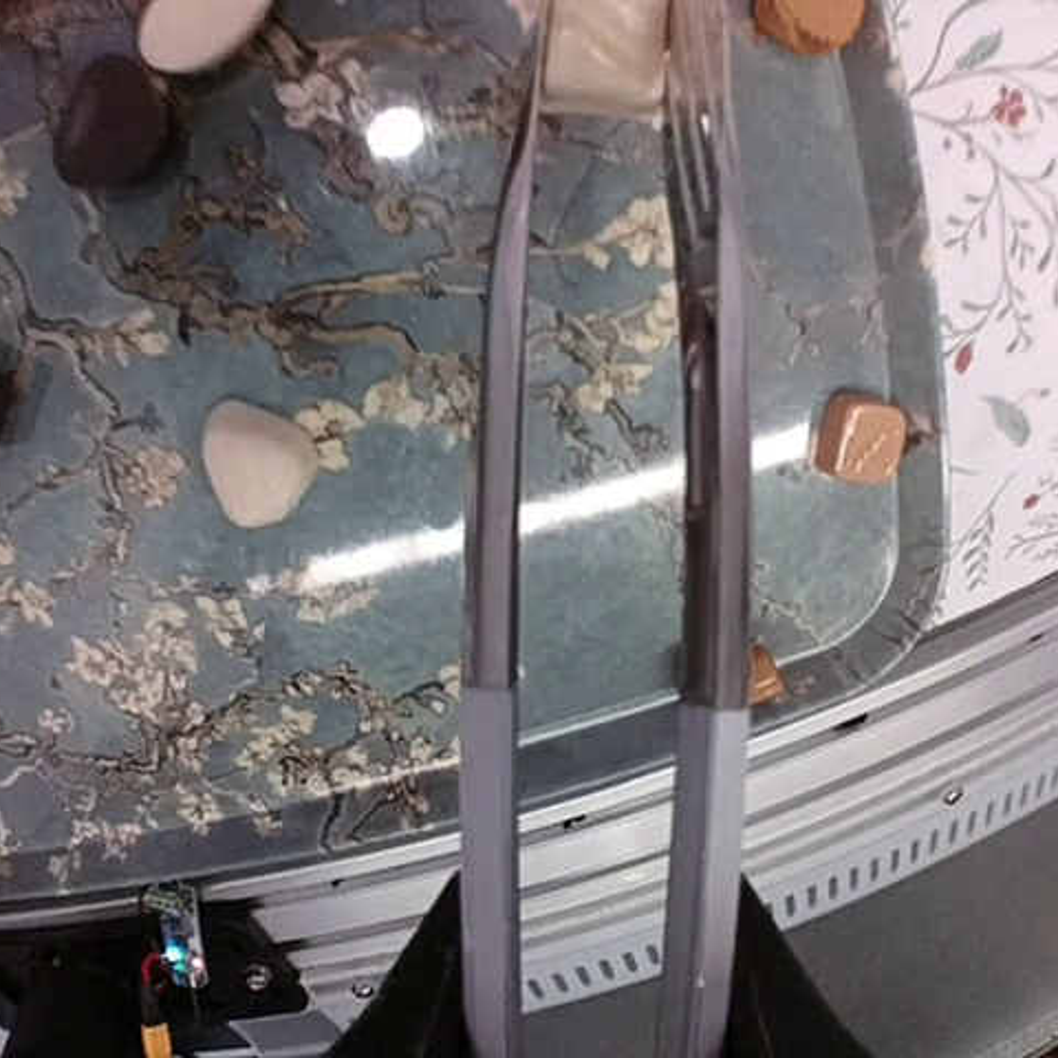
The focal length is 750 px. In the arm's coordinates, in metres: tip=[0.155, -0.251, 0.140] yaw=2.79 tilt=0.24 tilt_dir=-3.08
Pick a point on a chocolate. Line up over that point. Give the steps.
Chocolate: pixel (261, 463)
Where the gripper would land: (496, 547)
Offset right in the image ≈ -0.060 m
Offset up in the image ≈ 0.035 m
Image right, in the arm's axes = (cos(yaw), sin(yaw)) = (cos(2.79), sin(2.79)) = (-0.939, 0.344)
Image up, in the arm's axes = (-sin(yaw), cos(yaw)) = (-0.344, -0.939)
Move = offset right * image right + offset up * image up = -0.060 * (-0.939, 0.344) + 0.035 * (-0.344, -0.939) = (0.044, -0.054) m
New position = tip + move = (0.155, -0.251) + (0.044, -0.054) = (0.199, -0.305) m
Length of the move = sqrt(0.044^2 + (-0.054)^2) = 0.070 m
Lined up already (within 0.02 m)? 0.070 >= 0.02, so no
